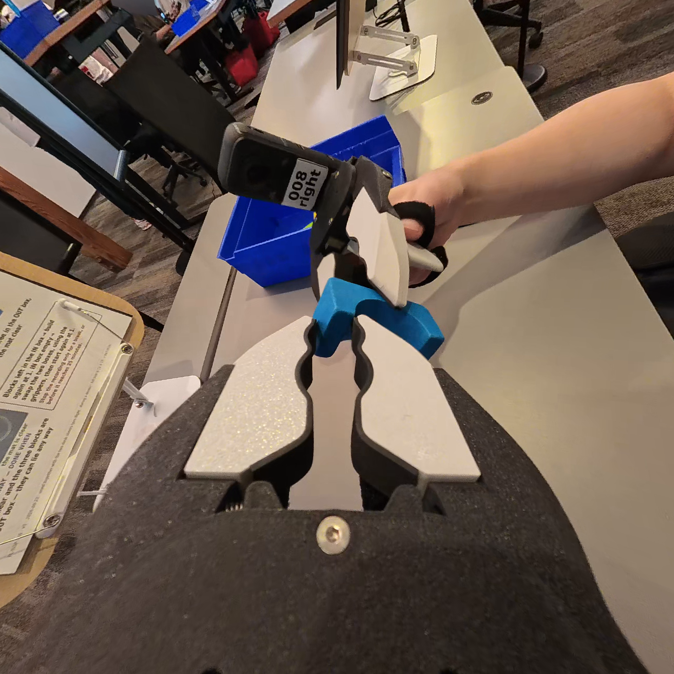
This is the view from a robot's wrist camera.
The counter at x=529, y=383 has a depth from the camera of 11.3 inches.
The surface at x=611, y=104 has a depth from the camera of 10.5 inches.
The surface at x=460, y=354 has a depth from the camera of 13.0 inches.
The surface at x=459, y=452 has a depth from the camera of 2.7 inches.
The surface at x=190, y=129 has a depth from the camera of 45.1 inches.
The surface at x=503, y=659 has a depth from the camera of 1.5 inches.
